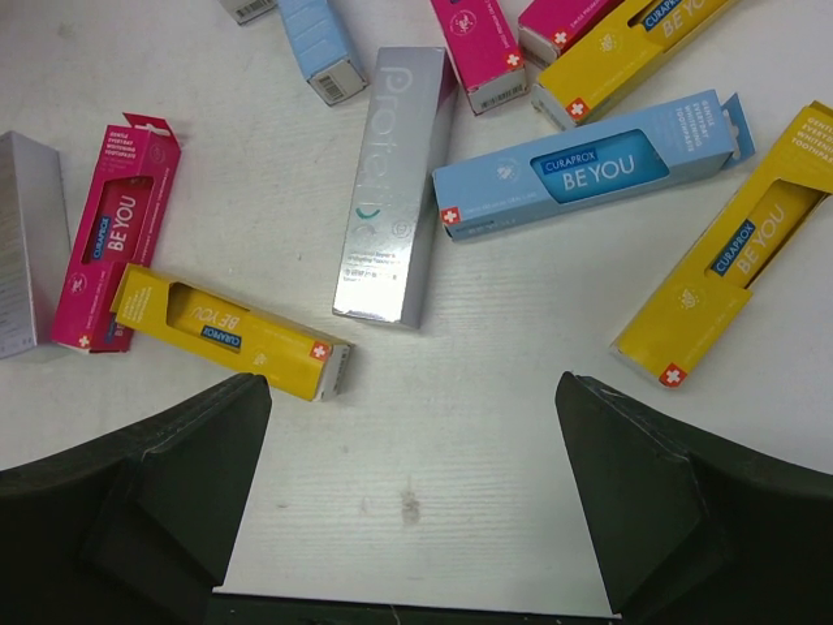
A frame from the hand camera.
Input: Measure the width of the silver carton from the image. Give it in inches. Tell me briefly.
Output: Something like 1.8 inches.
Input: real length of the silver carton? Give it in inches. Tell me briefly.
Output: It measures roughly 6.6 inches.
